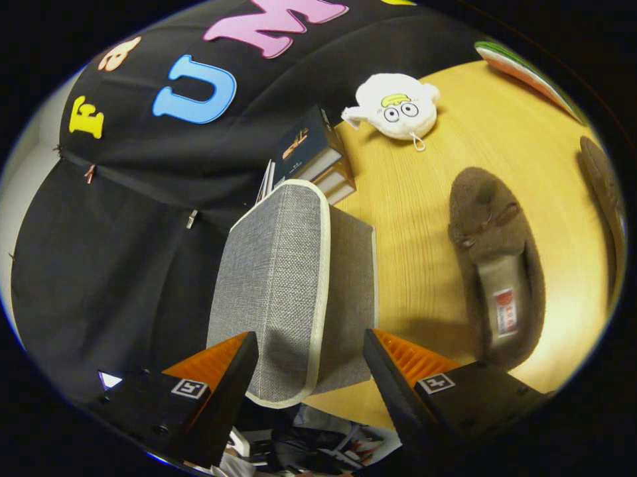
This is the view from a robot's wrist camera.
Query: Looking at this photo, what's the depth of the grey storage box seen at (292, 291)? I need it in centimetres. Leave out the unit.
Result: 18.1
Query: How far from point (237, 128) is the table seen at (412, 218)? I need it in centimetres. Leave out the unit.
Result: 73.2
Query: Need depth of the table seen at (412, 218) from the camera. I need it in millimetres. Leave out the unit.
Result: 317
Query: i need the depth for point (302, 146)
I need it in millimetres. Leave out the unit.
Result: 419
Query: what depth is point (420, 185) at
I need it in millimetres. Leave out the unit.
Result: 322
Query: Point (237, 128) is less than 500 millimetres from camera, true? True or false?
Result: False.
